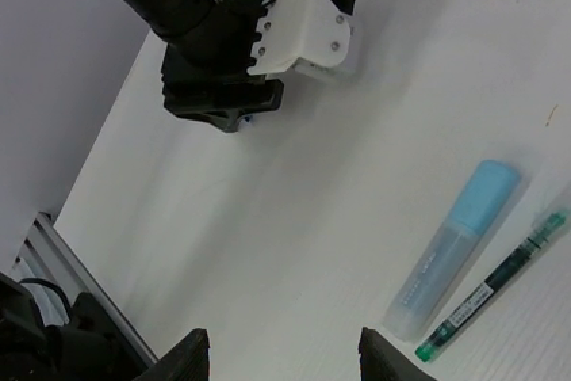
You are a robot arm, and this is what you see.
* **left/right shift for the small pale-blue pen cap:** right 0.116 meters
* **the small pale-blue pen cap along-axis offset from the jaw tips:** 0.147 meters
